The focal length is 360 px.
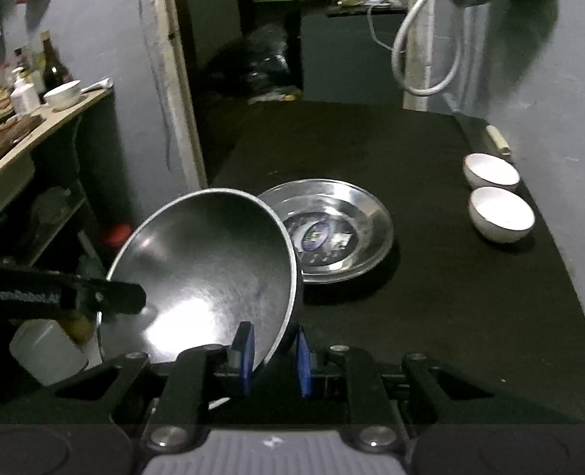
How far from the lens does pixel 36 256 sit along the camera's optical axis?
96.9cm

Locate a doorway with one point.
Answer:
[283,10]

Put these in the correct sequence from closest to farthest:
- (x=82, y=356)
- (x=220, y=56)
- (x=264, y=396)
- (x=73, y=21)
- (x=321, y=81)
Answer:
(x=264, y=396) → (x=73, y=21) → (x=82, y=356) → (x=321, y=81) → (x=220, y=56)

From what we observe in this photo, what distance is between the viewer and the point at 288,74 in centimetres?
180.4

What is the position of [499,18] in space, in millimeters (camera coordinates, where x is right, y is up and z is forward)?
(421, 439, 524)

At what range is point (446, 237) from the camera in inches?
15.73

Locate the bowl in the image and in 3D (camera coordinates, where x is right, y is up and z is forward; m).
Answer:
[207, 268], at (-0.049, -0.018, 0.200)

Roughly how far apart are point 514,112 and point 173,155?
1.05m

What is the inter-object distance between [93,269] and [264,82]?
127.4 cm

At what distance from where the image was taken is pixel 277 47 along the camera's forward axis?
179.1cm

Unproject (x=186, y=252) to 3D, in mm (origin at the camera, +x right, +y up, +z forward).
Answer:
(-62, -8, 203)

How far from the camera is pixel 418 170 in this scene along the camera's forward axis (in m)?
0.52

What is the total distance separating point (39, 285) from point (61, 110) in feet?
3.58

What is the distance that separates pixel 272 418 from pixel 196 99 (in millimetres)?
1136

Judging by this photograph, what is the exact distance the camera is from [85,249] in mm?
1302

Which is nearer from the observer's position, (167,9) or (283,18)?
(167,9)

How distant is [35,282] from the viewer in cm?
11.1

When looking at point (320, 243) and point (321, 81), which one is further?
point (321, 81)

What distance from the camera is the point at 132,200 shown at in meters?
1.34
